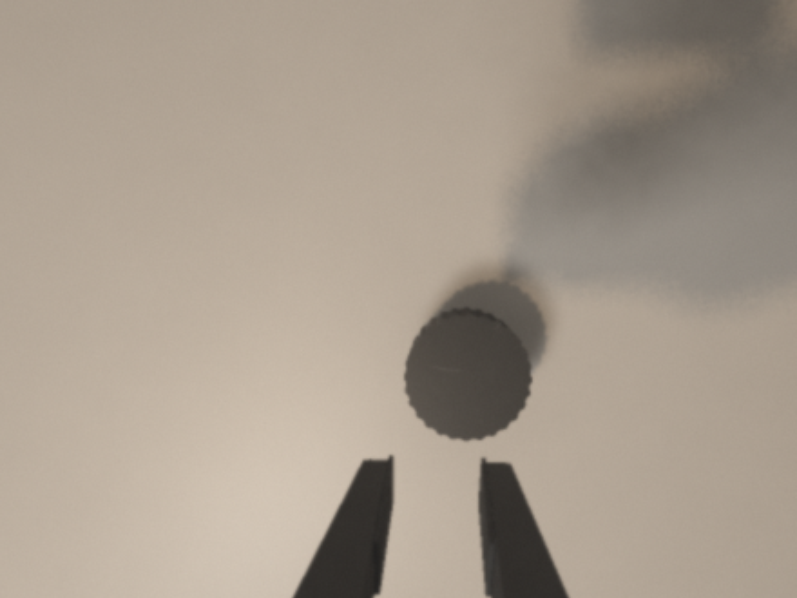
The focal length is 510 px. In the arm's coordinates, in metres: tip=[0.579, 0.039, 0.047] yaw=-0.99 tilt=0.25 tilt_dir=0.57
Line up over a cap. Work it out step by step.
Cap: at (468, 376)
Spot straight below the gripper: (439, 388)
Gap right in the image: about 0.010 m
Gap up in the image: about 0.006 m
Image right, in the arm's axes = (cos(yaw), sin(yaw)) = (cos(-0.99), sin(-0.99)) = (0.549, -0.836)
Image up, in the arm's axes = (-sin(yaw), cos(yaw)) = (0.836, 0.549)
Move = gap right * image right + gap up * image up = 0.010 * (0.549, -0.836) + 0.006 * (0.836, 0.549) = (0.011, -0.005) m
Target = tip + move = (0.579, 0.039) + (0.011, -0.005) = (0.590, 0.034) m
Length of the move = sqrt(0.011^2 + (-0.005)^2) = 0.012 m
Lined up before moving (within 0.02 m)? 0.012 < 0.02, so yes
